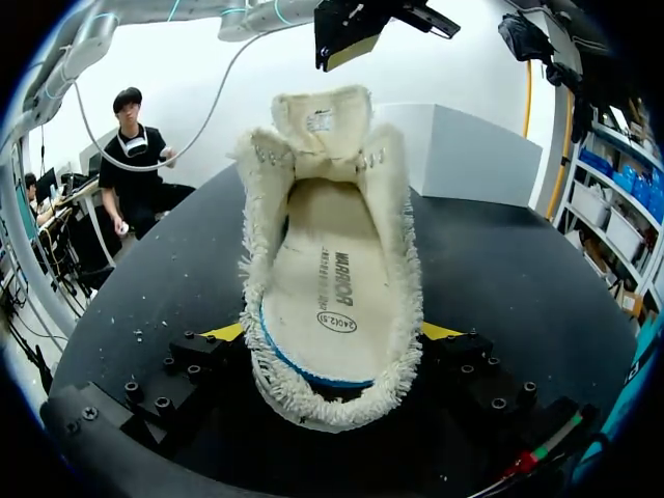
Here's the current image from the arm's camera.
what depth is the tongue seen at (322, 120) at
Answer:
15.8 centimeters
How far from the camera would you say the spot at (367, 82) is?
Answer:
108.4 centimeters
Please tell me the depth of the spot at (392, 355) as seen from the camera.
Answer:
6.4 centimeters
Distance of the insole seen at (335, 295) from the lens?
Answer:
10.3 centimeters
